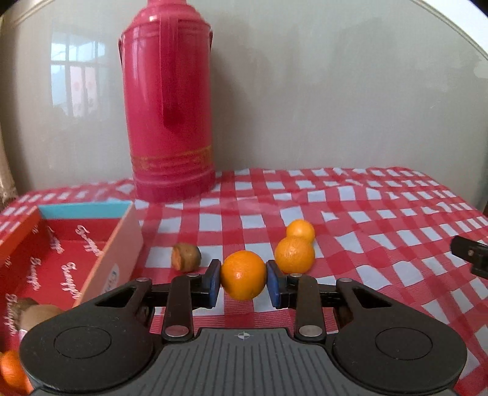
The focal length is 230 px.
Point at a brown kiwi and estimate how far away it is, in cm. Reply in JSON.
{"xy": [186, 256], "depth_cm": 20.6}
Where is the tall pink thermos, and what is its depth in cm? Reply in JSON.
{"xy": [169, 100], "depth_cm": 25.1}
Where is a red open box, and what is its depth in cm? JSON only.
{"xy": [61, 259], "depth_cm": 21.3}
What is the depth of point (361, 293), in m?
0.082
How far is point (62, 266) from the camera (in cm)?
20.2
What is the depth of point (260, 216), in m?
0.306
